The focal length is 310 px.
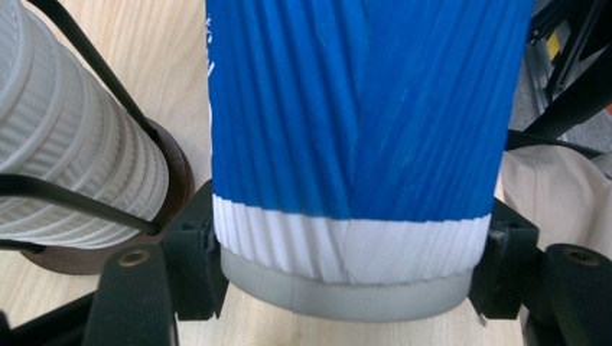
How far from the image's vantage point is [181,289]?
7.3 cm

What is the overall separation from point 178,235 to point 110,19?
0.264 meters

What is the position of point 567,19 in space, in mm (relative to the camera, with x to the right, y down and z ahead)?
(903, -533, 1076)

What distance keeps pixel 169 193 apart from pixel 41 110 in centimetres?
11.0

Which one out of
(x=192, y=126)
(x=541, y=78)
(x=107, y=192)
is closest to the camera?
(x=107, y=192)

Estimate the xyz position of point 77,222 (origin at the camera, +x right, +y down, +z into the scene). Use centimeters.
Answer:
(-10.0, 2.2, 13.6)

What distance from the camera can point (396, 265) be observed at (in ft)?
0.186

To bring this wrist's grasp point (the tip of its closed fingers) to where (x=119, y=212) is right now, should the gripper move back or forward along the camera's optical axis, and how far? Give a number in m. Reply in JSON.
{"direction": "forward", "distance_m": 0.028}

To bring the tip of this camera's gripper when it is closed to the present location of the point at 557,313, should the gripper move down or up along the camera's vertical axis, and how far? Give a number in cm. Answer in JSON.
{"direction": "down", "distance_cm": 1.8}

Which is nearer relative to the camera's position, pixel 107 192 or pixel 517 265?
pixel 517 265

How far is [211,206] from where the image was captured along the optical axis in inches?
3.18

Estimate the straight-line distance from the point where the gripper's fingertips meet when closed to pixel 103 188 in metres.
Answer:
0.098

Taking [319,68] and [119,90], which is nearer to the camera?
[319,68]

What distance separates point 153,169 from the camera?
0.178m

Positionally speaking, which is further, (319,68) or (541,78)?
(541,78)

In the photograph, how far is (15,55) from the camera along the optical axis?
0.085m

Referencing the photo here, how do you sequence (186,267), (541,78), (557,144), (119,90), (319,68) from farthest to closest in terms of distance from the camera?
(541,78) → (557,144) → (119,90) → (186,267) → (319,68)

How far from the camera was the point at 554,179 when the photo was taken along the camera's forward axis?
1.100 feet

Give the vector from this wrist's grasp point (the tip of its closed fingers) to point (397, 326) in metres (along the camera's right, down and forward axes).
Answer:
(0.049, 0.091, 0.087)

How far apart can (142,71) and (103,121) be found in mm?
135

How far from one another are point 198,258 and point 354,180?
1.64 inches

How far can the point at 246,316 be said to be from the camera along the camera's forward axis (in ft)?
0.631

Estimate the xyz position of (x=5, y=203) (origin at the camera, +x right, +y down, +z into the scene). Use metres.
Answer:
(-0.096, 0.010, 0.099)

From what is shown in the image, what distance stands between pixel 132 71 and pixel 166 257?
8.65 inches

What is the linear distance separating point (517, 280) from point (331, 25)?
68 mm

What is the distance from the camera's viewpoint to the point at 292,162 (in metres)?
0.055

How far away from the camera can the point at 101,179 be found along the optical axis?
0.425 ft
